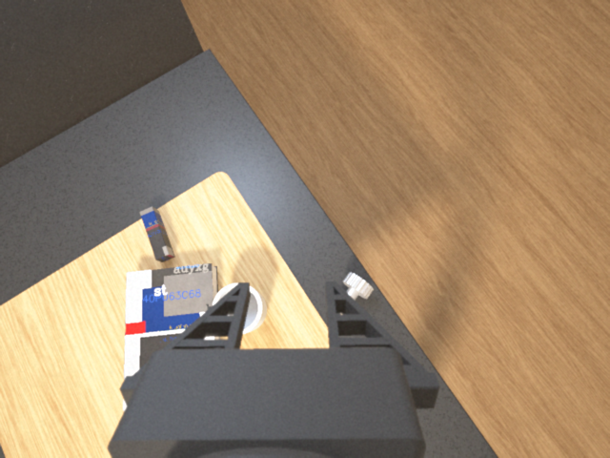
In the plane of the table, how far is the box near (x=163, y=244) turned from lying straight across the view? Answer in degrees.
66
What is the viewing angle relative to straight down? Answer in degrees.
15
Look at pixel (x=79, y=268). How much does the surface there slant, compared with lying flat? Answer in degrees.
0
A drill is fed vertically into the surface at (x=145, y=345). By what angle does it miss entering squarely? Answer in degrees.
0
